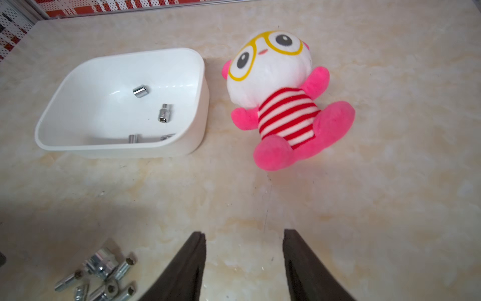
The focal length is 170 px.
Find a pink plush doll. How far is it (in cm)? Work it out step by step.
Position in the image: (274, 84)
Edge pixels: (244, 46), (316, 153)
Size in pixels = √((316 - 244)² + (153 - 46)²) = 129 px
Physical size ≈ 16.4 cm
Depth = focal length × physical size / size in pixels = 170 × 16.4 / 129 = 21.6 cm
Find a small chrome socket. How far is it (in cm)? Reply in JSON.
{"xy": [76, 276], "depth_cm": 21.3}
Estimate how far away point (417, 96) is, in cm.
25.7
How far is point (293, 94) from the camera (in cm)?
20.1
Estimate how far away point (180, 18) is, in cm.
43.6
